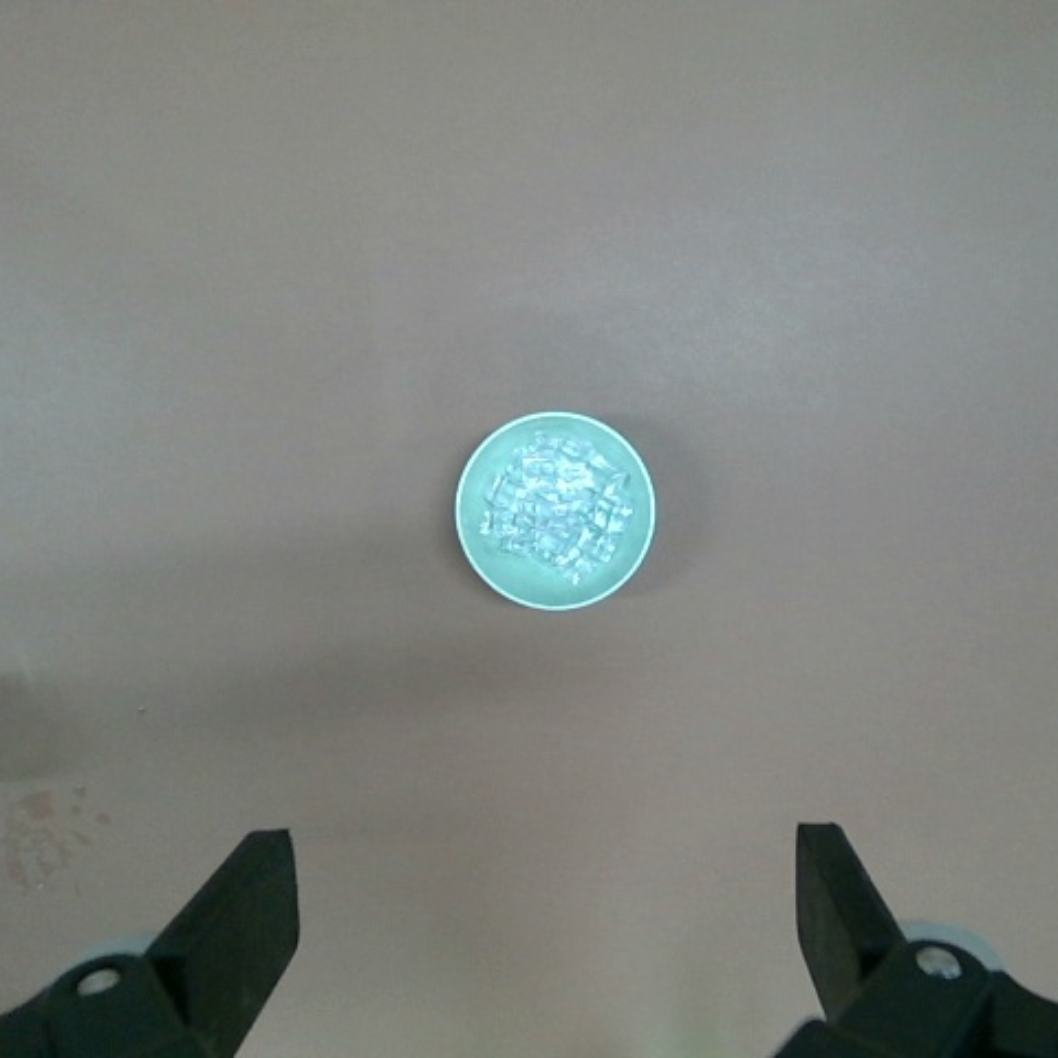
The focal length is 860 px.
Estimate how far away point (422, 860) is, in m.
0.659
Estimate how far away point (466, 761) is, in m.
0.648
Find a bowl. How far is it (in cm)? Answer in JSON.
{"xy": [521, 578], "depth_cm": 59.8}
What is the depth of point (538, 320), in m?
0.603
